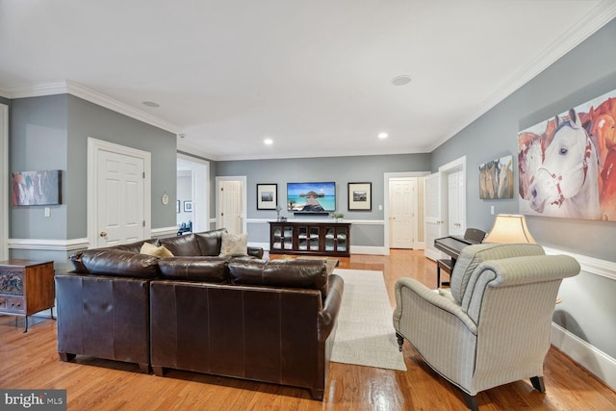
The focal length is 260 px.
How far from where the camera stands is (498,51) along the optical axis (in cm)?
231

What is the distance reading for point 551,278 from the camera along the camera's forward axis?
4.88ft

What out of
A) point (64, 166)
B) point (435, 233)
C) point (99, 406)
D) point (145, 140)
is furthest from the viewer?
point (435, 233)

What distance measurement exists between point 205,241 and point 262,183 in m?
3.17

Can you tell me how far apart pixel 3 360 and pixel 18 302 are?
75 cm

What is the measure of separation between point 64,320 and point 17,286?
3.99ft

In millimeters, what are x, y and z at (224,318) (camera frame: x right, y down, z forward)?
(-576, 780, 1789)

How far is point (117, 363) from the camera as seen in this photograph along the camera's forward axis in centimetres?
210

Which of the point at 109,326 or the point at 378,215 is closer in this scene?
the point at 109,326

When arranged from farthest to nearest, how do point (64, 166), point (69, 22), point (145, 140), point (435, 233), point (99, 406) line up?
point (435, 233) → point (145, 140) → point (64, 166) → point (69, 22) → point (99, 406)

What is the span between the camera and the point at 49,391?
1.78 m

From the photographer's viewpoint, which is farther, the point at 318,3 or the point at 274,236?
the point at 274,236

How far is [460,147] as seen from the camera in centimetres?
436

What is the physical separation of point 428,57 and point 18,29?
3417mm

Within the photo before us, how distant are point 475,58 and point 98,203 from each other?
4547 millimetres

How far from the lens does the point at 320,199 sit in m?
6.71

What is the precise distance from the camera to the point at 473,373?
1.55 meters

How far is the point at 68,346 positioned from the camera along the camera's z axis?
2072 mm

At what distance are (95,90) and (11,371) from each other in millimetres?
2910

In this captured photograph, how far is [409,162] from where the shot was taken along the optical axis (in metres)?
6.26

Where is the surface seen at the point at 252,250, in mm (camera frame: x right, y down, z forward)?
(-933, 763, 4355)

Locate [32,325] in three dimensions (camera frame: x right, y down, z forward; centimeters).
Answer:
(-295, 129, 277)

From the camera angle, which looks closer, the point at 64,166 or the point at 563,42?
the point at 563,42
